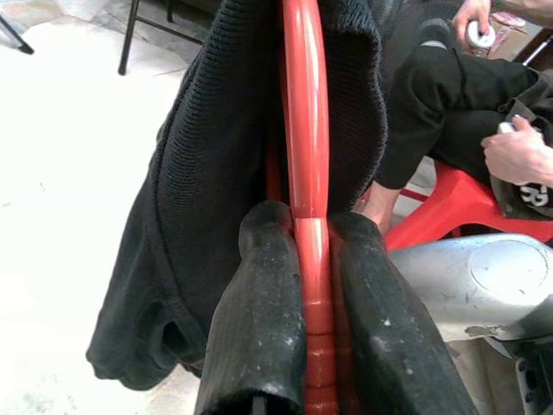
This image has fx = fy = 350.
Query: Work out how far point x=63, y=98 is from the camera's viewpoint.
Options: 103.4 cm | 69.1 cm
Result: 103.4 cm
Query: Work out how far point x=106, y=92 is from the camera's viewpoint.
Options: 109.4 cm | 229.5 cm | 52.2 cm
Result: 109.4 cm
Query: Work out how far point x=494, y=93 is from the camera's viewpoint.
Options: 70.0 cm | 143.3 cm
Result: 70.0 cm
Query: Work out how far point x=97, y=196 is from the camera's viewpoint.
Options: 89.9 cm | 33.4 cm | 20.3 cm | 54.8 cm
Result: 89.9 cm
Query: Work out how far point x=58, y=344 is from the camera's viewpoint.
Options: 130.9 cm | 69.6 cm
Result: 69.6 cm
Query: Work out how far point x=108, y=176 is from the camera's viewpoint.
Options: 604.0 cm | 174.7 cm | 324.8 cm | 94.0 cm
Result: 94.0 cm
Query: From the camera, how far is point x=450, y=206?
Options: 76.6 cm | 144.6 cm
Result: 76.6 cm
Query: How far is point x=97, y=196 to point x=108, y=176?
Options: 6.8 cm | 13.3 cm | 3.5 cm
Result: 6.8 cm
